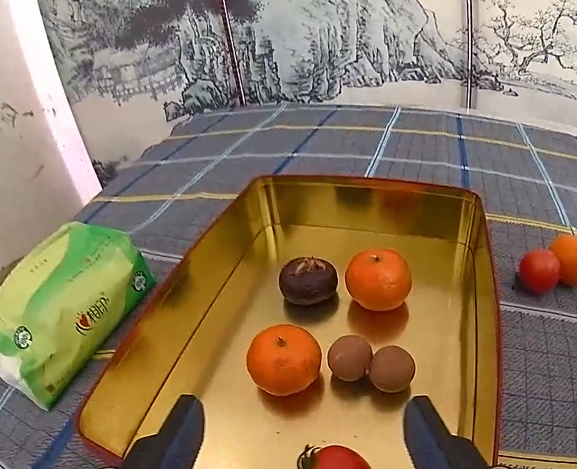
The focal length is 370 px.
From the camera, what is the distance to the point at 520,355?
0.601ft

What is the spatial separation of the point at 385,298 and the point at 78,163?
1054mm

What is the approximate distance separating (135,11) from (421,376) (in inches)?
35.46

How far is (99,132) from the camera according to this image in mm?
912

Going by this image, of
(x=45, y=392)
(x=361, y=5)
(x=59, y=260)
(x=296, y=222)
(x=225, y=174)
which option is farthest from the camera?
(x=361, y=5)

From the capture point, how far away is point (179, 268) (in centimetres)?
21.6

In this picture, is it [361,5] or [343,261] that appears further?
[361,5]

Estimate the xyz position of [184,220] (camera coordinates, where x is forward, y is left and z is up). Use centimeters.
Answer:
(36.6, 10.3, 1.6)

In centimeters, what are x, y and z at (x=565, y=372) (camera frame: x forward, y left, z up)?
(16.6, -16.5, -7.3)

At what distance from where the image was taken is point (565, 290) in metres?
0.219

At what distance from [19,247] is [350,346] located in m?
0.984

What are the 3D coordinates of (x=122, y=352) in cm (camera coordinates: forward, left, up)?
(16.8, 8.4, -5.6)

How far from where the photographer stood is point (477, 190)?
0.346 metres

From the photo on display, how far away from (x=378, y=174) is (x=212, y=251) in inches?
8.63

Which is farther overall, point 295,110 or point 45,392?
point 295,110

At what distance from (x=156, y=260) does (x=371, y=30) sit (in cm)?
63.3

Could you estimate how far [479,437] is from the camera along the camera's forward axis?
0.423 feet

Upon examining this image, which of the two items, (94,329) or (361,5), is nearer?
(94,329)

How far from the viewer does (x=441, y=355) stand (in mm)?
195

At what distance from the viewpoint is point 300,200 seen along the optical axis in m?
0.306

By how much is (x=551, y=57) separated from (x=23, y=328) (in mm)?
925

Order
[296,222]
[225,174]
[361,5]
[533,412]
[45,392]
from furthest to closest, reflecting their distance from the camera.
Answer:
[361,5] > [225,174] > [296,222] > [45,392] > [533,412]

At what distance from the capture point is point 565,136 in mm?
476
